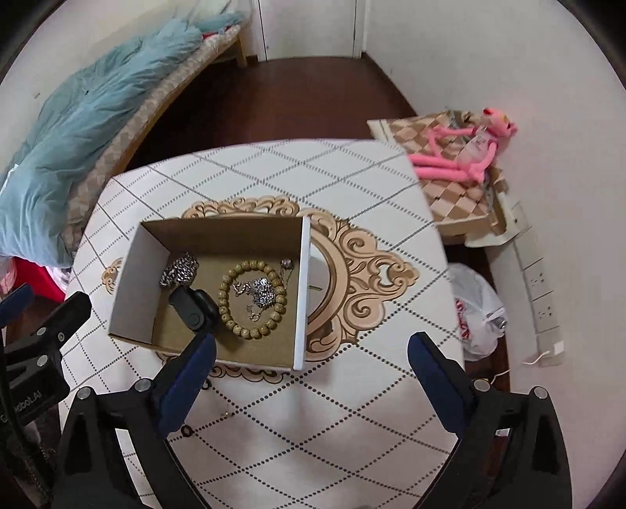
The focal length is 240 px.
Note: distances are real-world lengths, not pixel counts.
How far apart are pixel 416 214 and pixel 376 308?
133mm

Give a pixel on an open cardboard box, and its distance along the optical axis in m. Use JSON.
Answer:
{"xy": [135, 266], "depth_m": 0.197}

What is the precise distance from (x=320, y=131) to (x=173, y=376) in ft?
3.89

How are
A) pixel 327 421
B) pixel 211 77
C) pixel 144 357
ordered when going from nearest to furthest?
1. pixel 327 421
2. pixel 144 357
3. pixel 211 77

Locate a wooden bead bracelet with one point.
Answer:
(235, 321)

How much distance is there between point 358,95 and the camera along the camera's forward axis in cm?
120.2

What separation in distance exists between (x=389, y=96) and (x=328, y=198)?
144.5 centimetres

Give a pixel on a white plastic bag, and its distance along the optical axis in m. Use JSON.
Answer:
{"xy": [475, 309], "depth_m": 0.490}

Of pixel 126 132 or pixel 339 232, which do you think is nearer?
pixel 339 232

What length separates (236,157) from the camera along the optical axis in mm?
328

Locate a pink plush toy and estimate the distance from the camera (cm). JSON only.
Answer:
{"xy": [462, 157], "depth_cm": 55.8}

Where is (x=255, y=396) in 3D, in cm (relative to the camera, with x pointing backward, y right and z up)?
(-20.0, -5.3, -12.2)

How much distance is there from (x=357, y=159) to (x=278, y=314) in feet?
0.79

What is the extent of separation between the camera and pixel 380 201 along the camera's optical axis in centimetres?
28.7

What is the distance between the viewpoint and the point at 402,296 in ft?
0.78

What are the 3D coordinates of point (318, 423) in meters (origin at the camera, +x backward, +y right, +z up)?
(-0.188, 0.006, -0.145)

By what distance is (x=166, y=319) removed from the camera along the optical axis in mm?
229

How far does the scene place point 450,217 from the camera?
54.2 centimetres

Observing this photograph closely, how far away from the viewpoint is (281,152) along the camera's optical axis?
32.8 cm

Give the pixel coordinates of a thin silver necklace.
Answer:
(264, 294)

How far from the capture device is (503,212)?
1.656ft

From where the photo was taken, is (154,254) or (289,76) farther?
(289,76)

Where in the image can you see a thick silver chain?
(180, 270)
